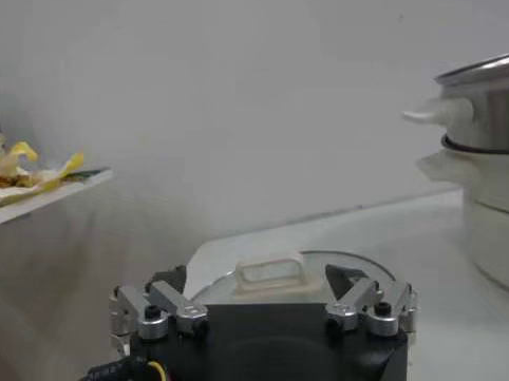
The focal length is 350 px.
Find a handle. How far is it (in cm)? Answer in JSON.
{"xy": [440, 112], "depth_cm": 33.0}
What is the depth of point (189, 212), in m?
0.783
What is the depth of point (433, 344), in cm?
31.2
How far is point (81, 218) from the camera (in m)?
0.856
